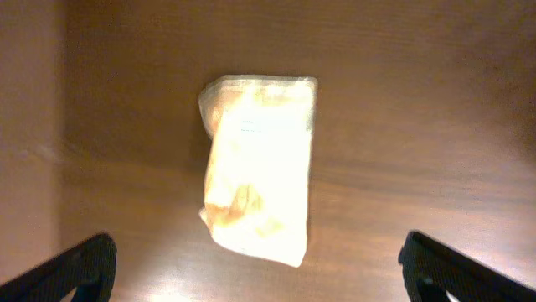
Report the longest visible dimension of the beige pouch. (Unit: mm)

about 216 mm

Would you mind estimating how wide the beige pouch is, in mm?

about 116 mm

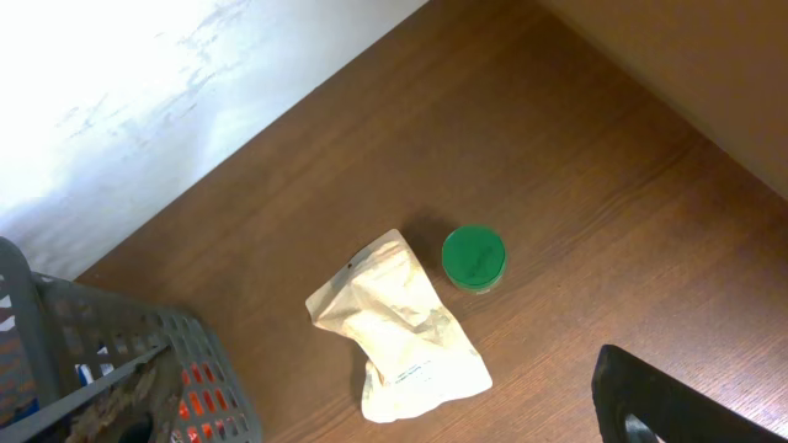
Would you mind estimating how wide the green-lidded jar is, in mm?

about 64 mm

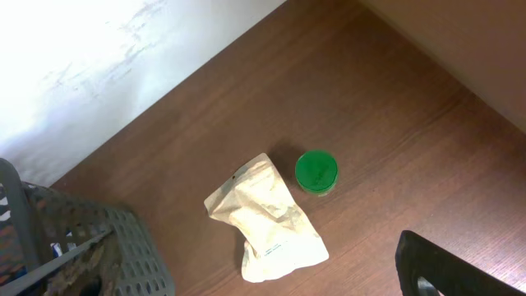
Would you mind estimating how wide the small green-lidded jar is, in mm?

about 65 mm

